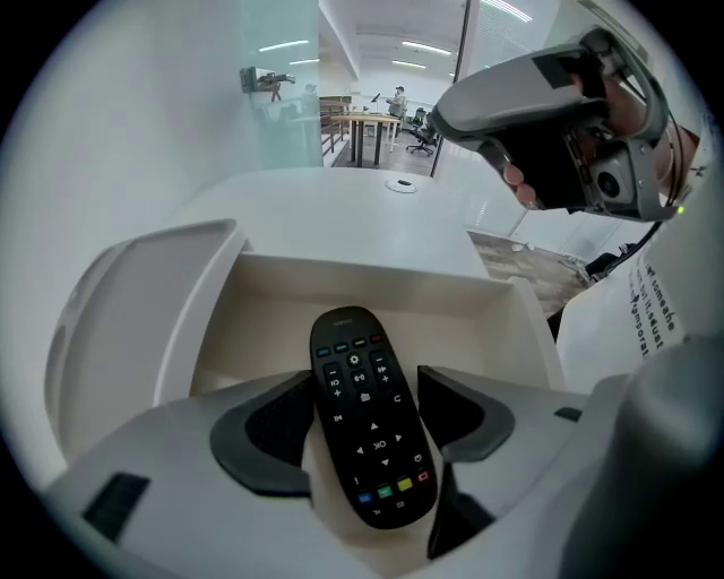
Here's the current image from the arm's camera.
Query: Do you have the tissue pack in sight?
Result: no
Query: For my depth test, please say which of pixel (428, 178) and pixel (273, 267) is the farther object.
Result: pixel (428, 178)
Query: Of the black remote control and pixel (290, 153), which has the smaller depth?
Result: the black remote control
